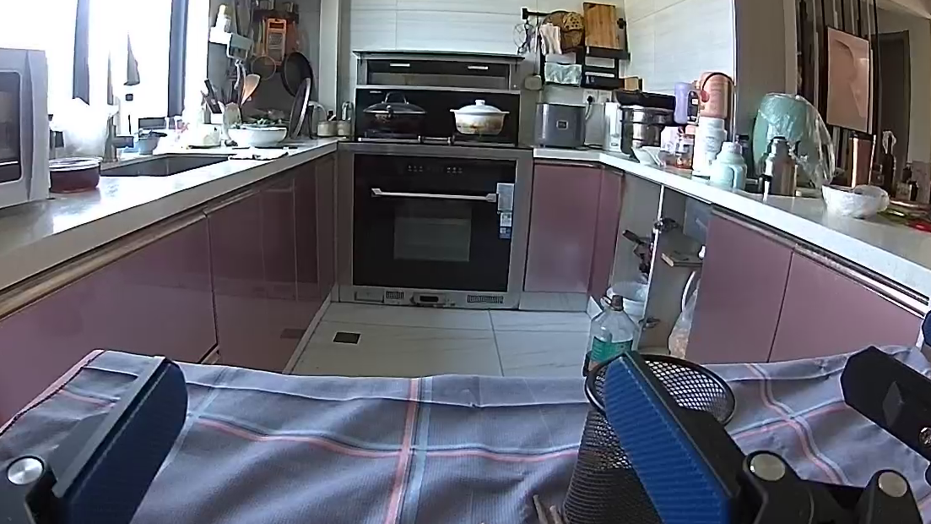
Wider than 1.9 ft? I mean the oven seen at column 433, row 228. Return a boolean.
True
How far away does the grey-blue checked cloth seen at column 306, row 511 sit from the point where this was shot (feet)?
0.9
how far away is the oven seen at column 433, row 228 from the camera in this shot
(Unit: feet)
8.1
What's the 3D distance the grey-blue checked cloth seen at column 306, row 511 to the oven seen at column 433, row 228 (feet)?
7.2
